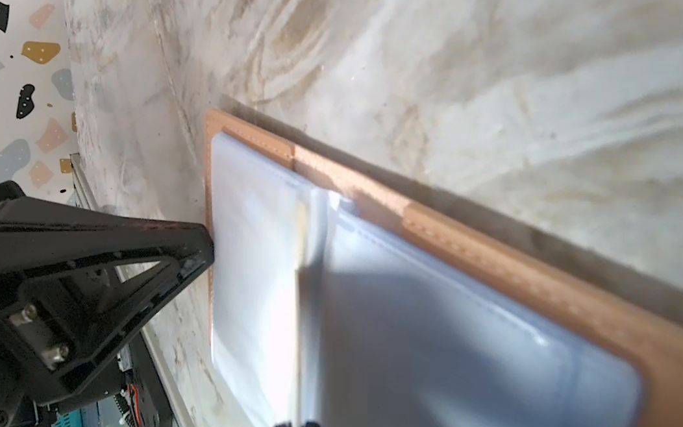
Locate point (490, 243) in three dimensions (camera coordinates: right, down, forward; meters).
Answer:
(0.026, 0.005, 0.080)

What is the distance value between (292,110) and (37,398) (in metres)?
0.14

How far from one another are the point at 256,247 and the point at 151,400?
0.23 m

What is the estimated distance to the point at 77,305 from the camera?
6.31 inches

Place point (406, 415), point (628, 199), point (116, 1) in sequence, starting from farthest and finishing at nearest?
point (116, 1), point (406, 415), point (628, 199)

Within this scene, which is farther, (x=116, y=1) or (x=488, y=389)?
(x=116, y=1)

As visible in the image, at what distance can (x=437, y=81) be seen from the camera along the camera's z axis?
87 mm

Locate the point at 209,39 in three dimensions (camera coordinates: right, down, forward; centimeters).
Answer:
(-5.2, -6.3, 16.3)

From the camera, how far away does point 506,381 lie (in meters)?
0.08

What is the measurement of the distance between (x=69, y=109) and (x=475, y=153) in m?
0.61

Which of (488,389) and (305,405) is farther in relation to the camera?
(305,405)

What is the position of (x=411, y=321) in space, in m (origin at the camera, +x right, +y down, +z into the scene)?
(0.014, 0.021, 0.096)

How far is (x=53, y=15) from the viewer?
0.48 meters

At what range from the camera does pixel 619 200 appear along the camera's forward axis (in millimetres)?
67

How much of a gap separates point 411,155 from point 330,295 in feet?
0.14

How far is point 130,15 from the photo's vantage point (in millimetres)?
243

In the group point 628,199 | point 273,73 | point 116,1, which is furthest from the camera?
point 116,1

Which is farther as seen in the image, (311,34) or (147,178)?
(147,178)

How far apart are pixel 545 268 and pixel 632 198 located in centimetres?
1.6

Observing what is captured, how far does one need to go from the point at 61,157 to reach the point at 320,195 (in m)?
0.59

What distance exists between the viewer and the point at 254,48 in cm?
13.8

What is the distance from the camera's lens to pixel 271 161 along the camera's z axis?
0.13 m

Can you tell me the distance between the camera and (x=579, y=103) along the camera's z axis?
0.07m
